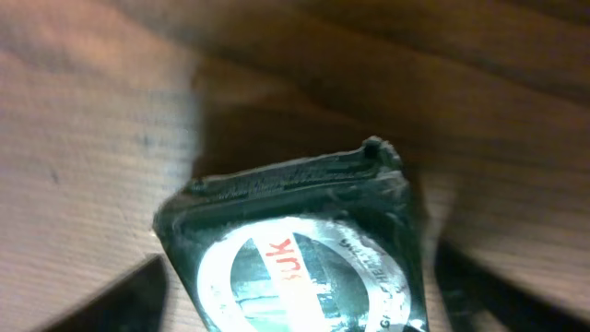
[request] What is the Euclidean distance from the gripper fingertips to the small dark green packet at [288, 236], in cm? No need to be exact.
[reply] approx. 3 cm
